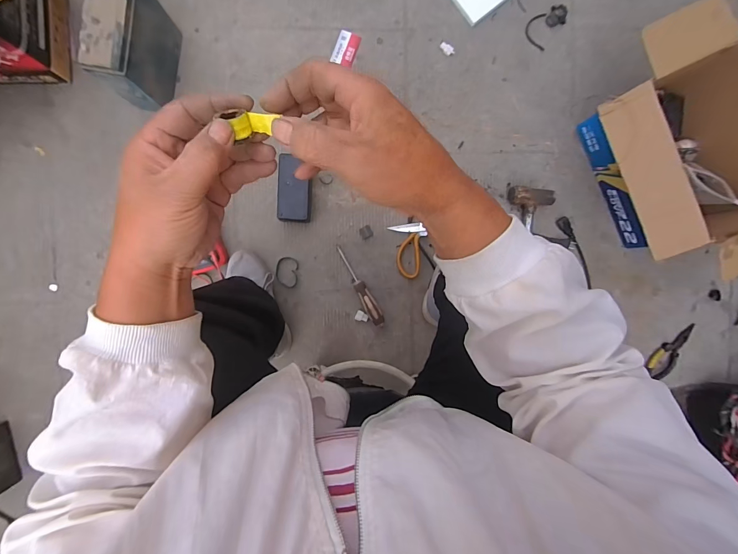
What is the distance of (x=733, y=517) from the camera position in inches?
6.75

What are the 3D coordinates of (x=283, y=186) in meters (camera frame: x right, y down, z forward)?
(-0.187, -0.197, 0.743)

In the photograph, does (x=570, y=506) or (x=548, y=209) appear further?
(x=548, y=209)

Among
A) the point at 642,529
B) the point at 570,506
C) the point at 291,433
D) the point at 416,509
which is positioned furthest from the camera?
the point at 291,433

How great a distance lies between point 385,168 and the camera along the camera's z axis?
0.199m

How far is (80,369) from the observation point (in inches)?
8.72

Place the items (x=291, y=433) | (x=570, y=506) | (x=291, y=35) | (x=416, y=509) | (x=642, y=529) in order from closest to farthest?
(x=642, y=529) → (x=570, y=506) → (x=416, y=509) → (x=291, y=433) → (x=291, y=35)

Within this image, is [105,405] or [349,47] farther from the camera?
[349,47]

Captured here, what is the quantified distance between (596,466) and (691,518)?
4.1cm

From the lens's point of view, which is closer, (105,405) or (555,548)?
(555,548)

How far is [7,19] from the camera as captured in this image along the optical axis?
608mm

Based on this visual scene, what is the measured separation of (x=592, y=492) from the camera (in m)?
0.185

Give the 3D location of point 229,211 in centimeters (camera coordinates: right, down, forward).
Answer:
(-32.6, -15.3, 79.2)

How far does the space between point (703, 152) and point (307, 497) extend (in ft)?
3.427

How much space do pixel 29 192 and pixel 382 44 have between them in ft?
2.824

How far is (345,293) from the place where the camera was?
79.5 cm

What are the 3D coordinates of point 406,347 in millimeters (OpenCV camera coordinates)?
(89, 166, 806)

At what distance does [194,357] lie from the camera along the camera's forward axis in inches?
10.71

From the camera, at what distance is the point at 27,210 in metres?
0.765

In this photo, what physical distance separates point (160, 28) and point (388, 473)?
879mm

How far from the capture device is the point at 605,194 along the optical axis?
31.47 inches

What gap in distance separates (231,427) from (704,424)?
110.5 centimetres

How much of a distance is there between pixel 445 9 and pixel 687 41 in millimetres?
472
